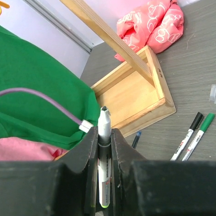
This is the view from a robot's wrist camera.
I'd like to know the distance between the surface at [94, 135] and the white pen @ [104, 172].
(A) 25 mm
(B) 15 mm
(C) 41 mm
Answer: C
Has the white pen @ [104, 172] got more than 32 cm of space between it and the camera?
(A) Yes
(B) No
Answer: B
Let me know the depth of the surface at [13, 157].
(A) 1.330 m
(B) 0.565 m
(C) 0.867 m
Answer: B
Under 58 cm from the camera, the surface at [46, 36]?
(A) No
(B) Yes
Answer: A
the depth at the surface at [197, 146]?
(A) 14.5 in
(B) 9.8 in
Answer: A
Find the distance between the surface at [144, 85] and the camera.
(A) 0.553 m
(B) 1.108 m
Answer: A
